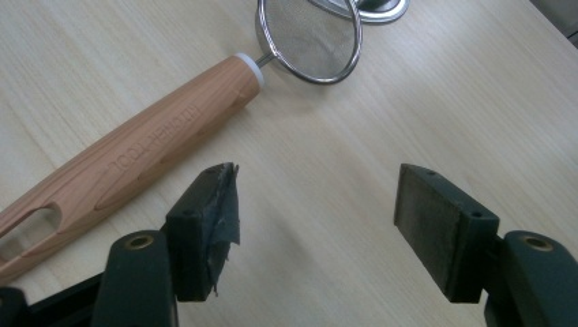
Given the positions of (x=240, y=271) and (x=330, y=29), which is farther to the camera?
(x=330, y=29)

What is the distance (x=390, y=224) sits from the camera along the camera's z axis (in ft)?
0.57

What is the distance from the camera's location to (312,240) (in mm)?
151

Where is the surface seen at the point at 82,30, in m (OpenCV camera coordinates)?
(-0.099, -0.065, 0.141)

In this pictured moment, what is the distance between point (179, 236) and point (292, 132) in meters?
0.11

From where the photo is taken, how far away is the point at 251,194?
0.482ft

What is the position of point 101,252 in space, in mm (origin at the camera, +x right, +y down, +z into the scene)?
(-72, 34, 114)

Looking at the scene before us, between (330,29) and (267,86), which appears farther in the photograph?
(330,29)

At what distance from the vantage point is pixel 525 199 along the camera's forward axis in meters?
0.24

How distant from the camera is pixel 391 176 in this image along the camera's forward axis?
0.19 m

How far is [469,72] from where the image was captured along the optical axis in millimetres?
269

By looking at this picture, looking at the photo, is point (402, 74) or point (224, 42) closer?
point (224, 42)

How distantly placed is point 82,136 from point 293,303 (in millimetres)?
118

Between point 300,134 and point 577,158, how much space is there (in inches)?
12.04

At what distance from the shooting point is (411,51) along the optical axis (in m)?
0.24

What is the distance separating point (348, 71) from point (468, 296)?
14.6 cm

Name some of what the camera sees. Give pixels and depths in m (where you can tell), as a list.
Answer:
- handle (128, 166): 0.117 m
- mesh ring (310, 37)

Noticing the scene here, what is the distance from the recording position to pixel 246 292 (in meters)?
0.13
